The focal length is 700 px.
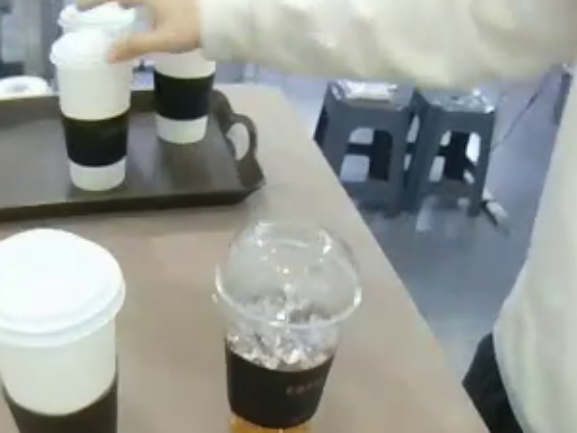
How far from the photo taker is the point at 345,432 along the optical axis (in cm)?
51.4

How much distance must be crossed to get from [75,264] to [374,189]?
2179mm

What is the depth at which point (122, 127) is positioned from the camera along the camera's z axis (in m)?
0.730

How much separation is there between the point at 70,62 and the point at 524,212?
89.47 inches

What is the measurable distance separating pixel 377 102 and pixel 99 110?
1.767 meters

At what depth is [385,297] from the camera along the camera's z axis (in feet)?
2.174

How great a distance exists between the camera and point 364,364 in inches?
22.83

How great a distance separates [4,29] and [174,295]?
251.9cm

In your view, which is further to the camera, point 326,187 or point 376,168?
point 376,168

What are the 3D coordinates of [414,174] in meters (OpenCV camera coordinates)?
(0.456, -0.160, 2.514)

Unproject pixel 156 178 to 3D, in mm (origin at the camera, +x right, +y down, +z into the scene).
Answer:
(-153, -47, 803)

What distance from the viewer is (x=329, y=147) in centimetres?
239.3

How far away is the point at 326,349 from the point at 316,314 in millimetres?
31

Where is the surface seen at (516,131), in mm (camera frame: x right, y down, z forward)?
(1115, -440, 3314)

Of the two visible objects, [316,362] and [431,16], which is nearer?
[316,362]

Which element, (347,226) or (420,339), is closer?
(420,339)

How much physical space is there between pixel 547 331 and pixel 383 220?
1898mm

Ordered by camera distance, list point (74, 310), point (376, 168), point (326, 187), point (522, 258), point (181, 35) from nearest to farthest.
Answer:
point (74, 310) → point (181, 35) → point (326, 187) → point (522, 258) → point (376, 168)

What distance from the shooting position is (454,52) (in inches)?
23.73

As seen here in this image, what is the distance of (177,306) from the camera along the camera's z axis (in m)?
0.621

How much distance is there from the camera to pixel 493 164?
296.1 cm

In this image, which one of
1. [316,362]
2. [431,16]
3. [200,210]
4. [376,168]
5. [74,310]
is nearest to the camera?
[74,310]

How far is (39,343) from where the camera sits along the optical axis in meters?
0.351
